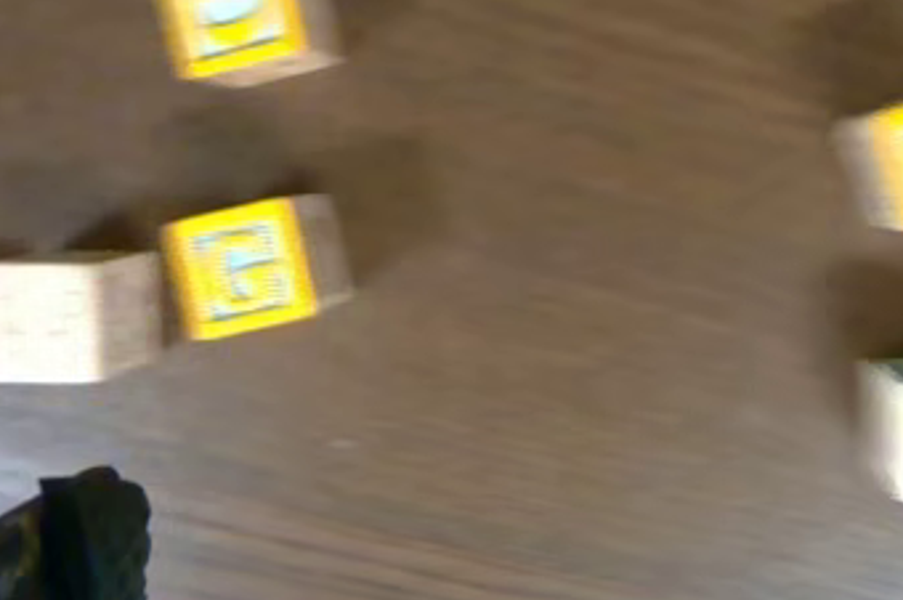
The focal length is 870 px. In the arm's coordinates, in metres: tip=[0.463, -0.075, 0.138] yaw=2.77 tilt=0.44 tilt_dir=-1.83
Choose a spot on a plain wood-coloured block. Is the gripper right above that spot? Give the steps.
Plain wood-coloured block: at (67, 309)
Where the gripper would land: (594, 316)
Error right in the picture ≈ -0.133 m
Error up in the picture ≈ 0.004 m
Picture right, in the arm's axes = (cos(yaw), sin(yaw)) = (cos(2.77), sin(2.77)) = (-0.932, 0.363)
Picture up, in the arm's axes = (-sin(yaw), cos(yaw)) = (-0.363, -0.932)
Move = error right × picture right + error up × picture up = -0.133 × (-0.932, 0.363) + 0.004 × (-0.363, -0.932) = (0.123, -0.052) m
Target = tip + move = (0.463, -0.075) + (0.123, -0.052) = (0.586, -0.127) m
Length of the move = √(0.123² + (-0.052)²) = 0.134 m
Lined up (within 0.02 m)? 0.134 ≥ 0.02, so no
